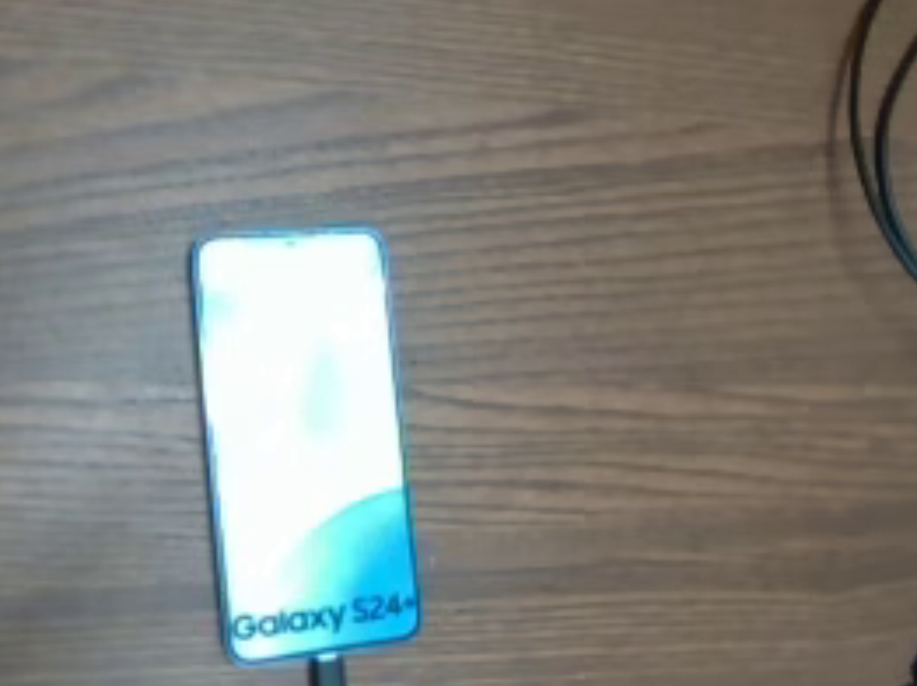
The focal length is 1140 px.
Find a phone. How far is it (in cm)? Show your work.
Position in the image: (295, 285)
Opposite edges: (285, 233), (325, 651)
Size in the image = sqrt((325 - 285)**2 + (651 - 233)**2) = 420 px
Physical size ~ 15.7 cm
Depth = focal length * physical size / size in the image = 1140 * 15.7 / 420 = 42.6 cm
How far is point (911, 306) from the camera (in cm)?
53.7
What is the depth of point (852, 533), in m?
0.51
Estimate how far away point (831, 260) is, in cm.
52.5
